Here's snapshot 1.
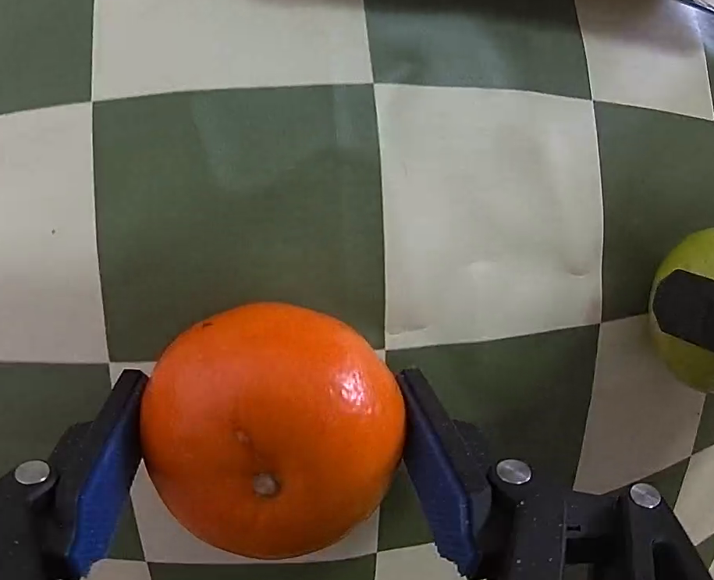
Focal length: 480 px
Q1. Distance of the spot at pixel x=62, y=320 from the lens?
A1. 4.5 inches.

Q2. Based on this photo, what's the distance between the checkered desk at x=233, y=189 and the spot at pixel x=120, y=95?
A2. 1.6 inches.

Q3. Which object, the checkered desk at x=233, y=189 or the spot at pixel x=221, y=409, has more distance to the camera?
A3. The checkered desk at x=233, y=189.

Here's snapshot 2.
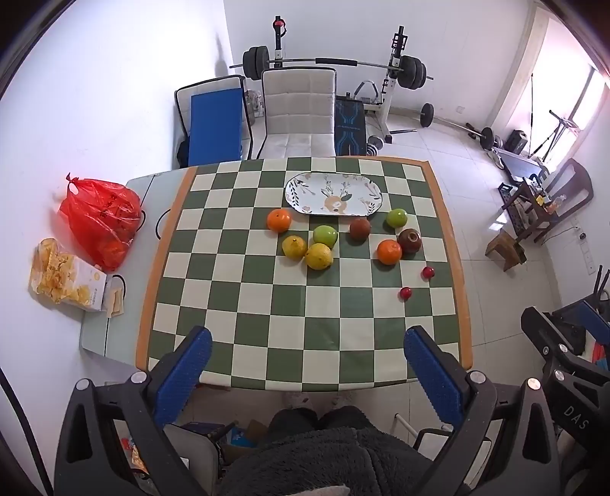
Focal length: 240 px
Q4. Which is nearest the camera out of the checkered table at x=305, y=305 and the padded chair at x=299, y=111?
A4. The checkered table.

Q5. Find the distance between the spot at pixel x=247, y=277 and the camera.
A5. 21.7 inches.

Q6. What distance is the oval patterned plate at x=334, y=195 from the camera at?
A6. 25.5 inches.

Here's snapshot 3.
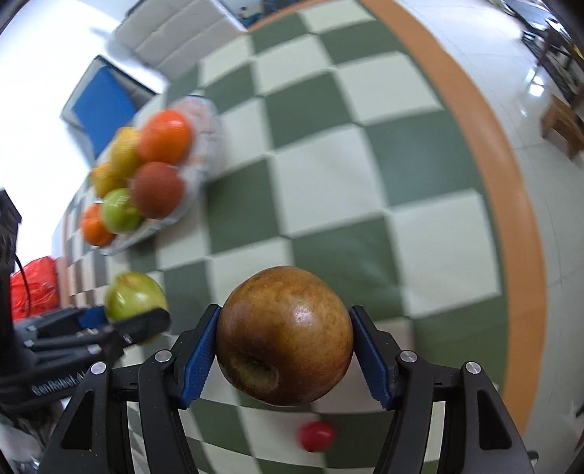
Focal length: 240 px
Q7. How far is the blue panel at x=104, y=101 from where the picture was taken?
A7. 24.1 inches.

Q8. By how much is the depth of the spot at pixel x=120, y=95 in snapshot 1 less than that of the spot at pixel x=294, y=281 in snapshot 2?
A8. 17.3 inches.

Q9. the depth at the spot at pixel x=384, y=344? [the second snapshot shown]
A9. 19.0 inches.

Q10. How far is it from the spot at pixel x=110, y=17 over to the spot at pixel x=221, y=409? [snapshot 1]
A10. 4.3 inches.

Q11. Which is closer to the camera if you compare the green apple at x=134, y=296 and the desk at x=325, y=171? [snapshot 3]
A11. The green apple.

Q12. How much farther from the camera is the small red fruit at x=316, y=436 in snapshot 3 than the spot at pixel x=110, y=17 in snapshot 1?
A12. 1.1 inches.

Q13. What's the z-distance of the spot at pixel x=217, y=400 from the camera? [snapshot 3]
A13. 7.5 inches.

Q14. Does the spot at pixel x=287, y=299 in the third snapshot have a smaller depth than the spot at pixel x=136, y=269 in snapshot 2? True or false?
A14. True.

